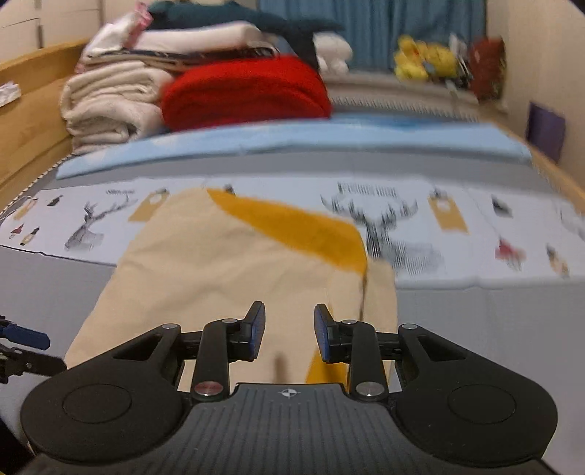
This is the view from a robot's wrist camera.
[INFO] the spot at <229, 61> distance from viewpoint: 75.4 cm
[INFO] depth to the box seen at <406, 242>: Not in view
[INFO] the spot at <295, 99> to the spot at <236, 48> straight line: 29.7 cm
[INFO] light blue sheet position in the image: <293, 139>
[INFO] red blanket pixel: <245, 93>
